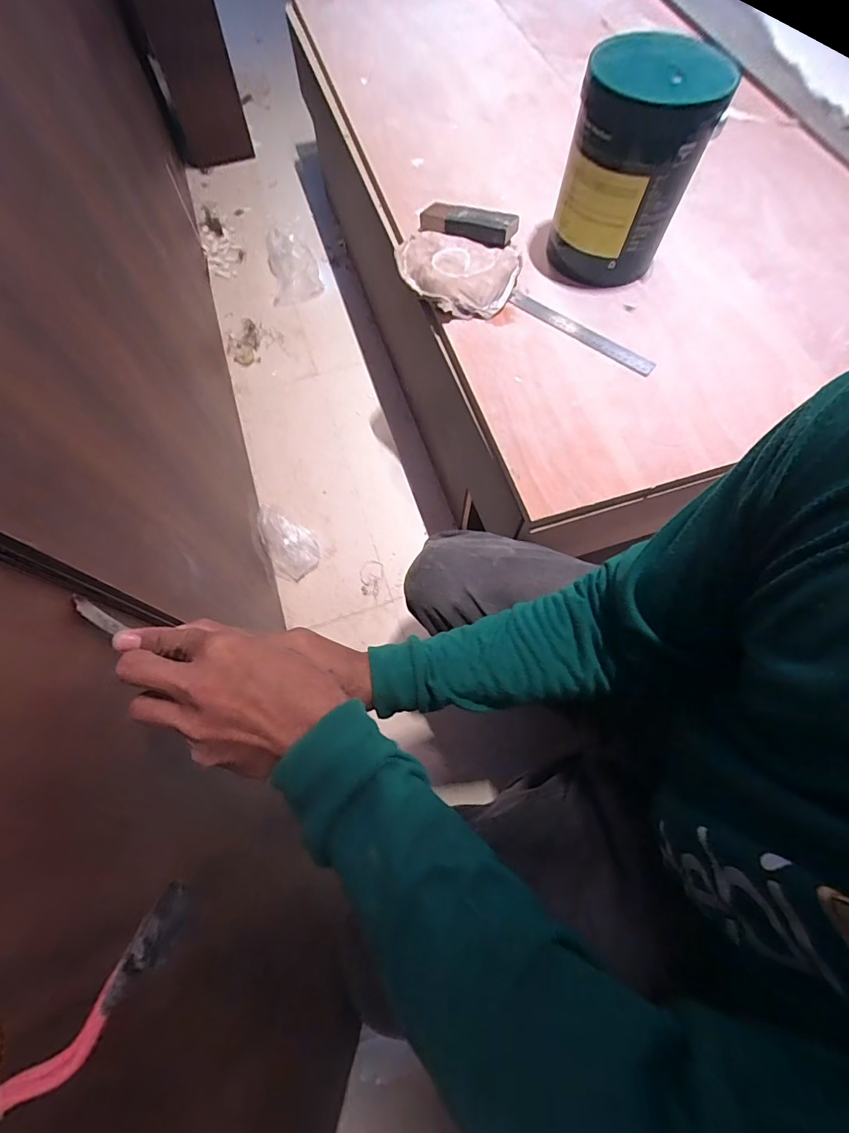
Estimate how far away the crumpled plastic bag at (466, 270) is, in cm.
66.0
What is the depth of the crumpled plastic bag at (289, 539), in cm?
85.1
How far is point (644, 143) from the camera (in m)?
0.483
